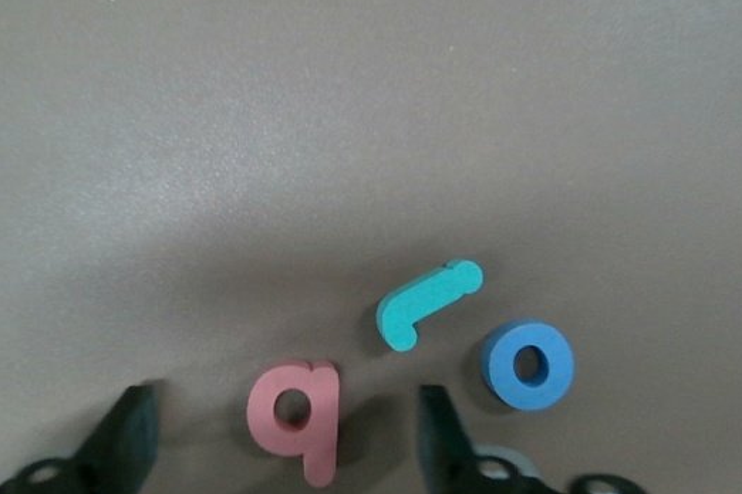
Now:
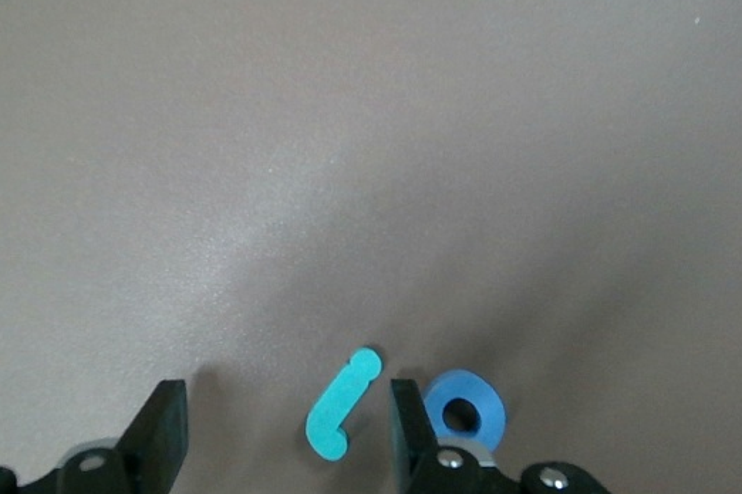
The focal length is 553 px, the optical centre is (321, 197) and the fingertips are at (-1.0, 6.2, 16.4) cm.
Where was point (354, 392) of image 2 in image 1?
[444, 297]
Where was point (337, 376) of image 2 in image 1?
[434, 275]
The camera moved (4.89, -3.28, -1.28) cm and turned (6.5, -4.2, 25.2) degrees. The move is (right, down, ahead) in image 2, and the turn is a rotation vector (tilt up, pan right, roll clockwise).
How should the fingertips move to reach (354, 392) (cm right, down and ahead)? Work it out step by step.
Same point in image 1: (444, 297)
Lens distortion: small
Without the rotation = (444, 297) rotated by (-6.5, 4.2, -25.2) degrees = (536, 290)
Shift in x = 536 - 354 = 182 px
Pixels from centre = 536 - 321 = 215 px
Depth = (focal length × move right - pixels from centre × move ahead) / shift = (553 × 4.89 - 215 × (-1.28)) / 182 = (2704.17 - (-275.2)) / 182 = 2979.37 / 182 = 16.4 cm
Right of the camera = (x - centre x) × depth / focal length = (354 - 321) × 16.4 / 553 = 1.0 cm
Down from the camera = (y - centre y) × depth / focal length = (392 - 197) × 16.4 / 553 = 5.8 cm
From the fingertips = (right, down, depth) - fingertips = (1.0, 5.8, 16.4) - (-1.0, 6.2, 16.4) = (2.0, -0.4, 0.0) cm
Between the fingers? maybe
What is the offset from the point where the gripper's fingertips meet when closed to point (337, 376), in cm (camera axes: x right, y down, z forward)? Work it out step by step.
Same point in image 1: (434, 275)
Lens distortion: small
Without the rotation = (434, 275) rotated by (-6.5, 4.2, -25.2) degrees = (515, 273)
Shift in x = 515 - 337 = 178 px
Pixels from centre = 515 - 321 = 194 px
Depth = (focal length × move right - pixels from centre × move ahead) / shift = (553 × 4.89 - 194 × (-1.28)) / 178 = (2704.17 - (-248.32)) / 178 = 2952.49 / 178 = 16.6 cm
Right of the camera = (x - centre x) × depth / focal length = (337 - 321) × 16.6 / 553 = 0.5 cm
Down from the camera = (y - centre y) × depth / focal length = (376 - 197) × 16.6 / 553 = 5.4 cm
From the fingertips = (right, down, depth) - fingertips = (0.5, 5.4, 16.6) - (-1.0, 6.2, 16.4) = (1.5, -0.8, 0.2) cm
Between the fingers? yes
